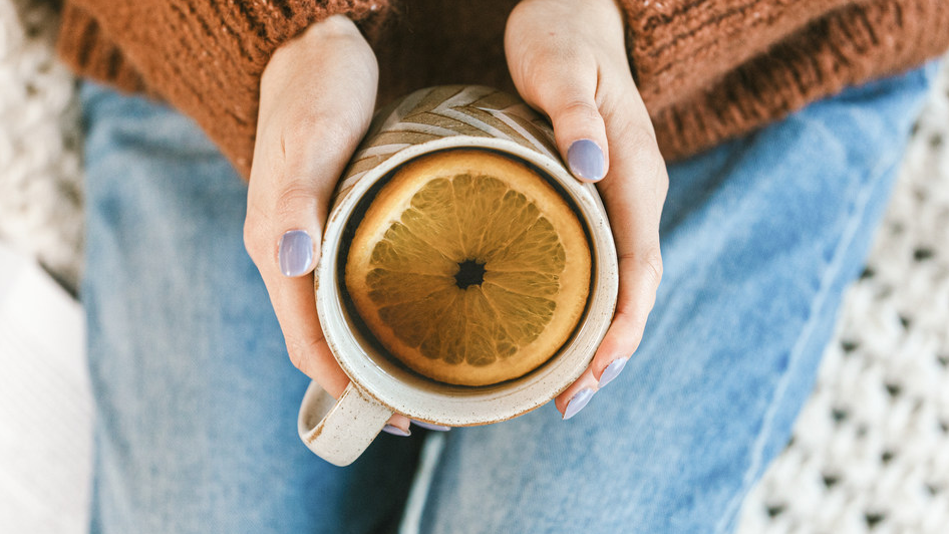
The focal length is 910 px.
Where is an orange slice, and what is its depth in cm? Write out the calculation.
Position in the image: (469, 268)
Edges: (356, 229), (585, 304)
Size in pixels = √((585 - 356)² + (304 - 229)²) = 241 px
Real size ≈ 7.3 cm
Distance from the camera = focal length × real size / size in pixels = 910 × 7.3 / 241 = 27.6 cm
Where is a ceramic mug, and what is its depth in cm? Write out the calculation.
Position in the image: (335, 306)
Edges: (348, 464), (505, 93)
Size in pixels = √((505 - 348)² + (464 - 93)²) = 403 px
Real size ≈ 12.1 cm
Distance from the camera = focal length × real size / size in pixels = 910 × 12.1 / 403 = 27.3 cm
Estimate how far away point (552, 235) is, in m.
0.271
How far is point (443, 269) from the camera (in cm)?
27.7
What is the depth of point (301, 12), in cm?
32.4
